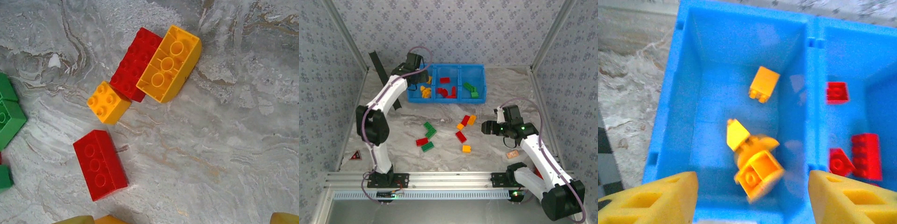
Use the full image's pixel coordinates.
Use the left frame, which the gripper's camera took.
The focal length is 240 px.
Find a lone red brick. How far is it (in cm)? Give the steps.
Location: (100, 165)
Opposite edges: (87, 133), (111, 192)
Apparent span = √((111 − 87)² + (192 − 133)²) = 64 px
Physical span ≈ 6.4 cm
Distance from the camera = focal length × physical span ÷ apparent span = 240 × 6.4 ÷ 64 = 24.0 cm
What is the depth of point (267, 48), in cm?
20.0
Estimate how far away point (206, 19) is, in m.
0.22
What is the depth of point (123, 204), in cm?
24.5
